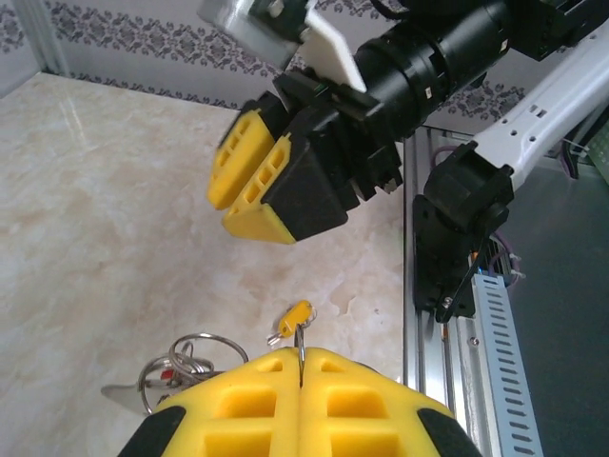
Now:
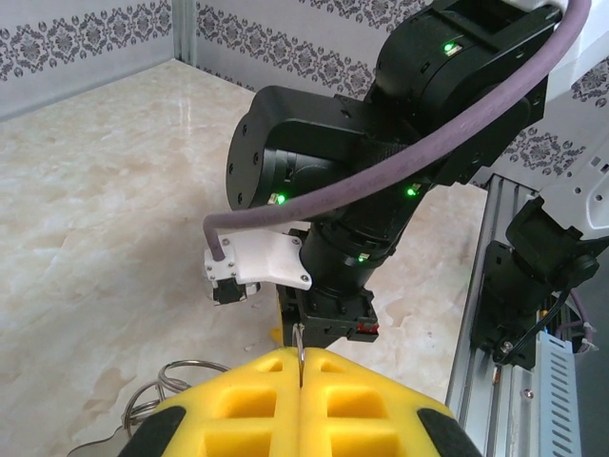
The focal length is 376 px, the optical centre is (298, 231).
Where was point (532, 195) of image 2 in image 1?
[444, 136]
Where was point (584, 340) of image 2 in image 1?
[512, 271]
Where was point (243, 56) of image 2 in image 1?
[118, 53]
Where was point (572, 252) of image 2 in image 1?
[485, 204]
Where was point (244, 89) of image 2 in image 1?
[130, 92]
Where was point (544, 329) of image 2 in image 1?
[478, 271]
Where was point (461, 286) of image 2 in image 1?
[397, 251]
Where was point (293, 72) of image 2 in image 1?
[179, 61]
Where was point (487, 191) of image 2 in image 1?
[403, 143]
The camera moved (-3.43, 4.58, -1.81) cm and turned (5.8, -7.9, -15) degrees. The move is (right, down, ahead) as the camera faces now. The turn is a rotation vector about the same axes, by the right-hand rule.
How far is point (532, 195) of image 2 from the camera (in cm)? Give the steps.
In image 1: (444, 136)
Lens distortion: small
Without the rotation = (444, 136) rotated by (-5.8, 7.9, 15) degrees = (520, 220)
Shift in y = 220 - 195 = 25 px
Pixels from centre = 220 - 231 = -11 px
Depth = (focal length * move down - pixels from centre * move ahead) / shift = (376 * 4.58 - (-11) * (-1.81)) / 25 = (1722.08 - 19.91) / 25 = 1702.17 / 25 = 68.1 cm
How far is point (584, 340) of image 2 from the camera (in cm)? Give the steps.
In image 1: (512, 271)
Lens distortion: small
Without the rotation = (512, 271) rotated by (-5.8, 7.9, 15) degrees = (567, 384)
Shift in y = 384 - 340 = 44 px
Pixels from centre = 384 - 231 = 153 px
Depth = (focal length * move down - pixels from centre * move ahead) / shift = (376 * 4.58 - 153 * (-1.81)) / 44 = (1722.08 - (-276.93)) / 44 = 1999.01 / 44 = 45.4 cm
